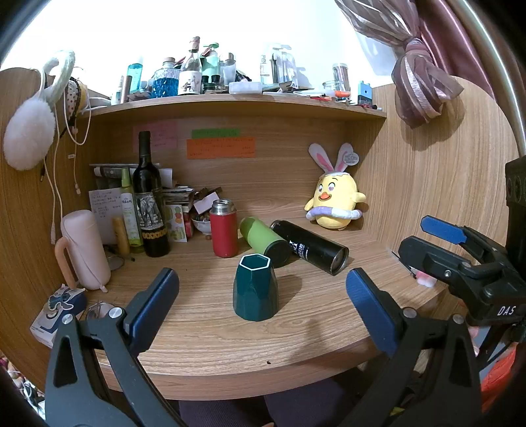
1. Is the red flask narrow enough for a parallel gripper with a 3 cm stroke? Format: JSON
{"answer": false}
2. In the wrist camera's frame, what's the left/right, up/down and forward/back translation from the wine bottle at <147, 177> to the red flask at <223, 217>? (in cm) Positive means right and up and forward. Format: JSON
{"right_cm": 17.1, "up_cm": -8.8, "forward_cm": 3.7}
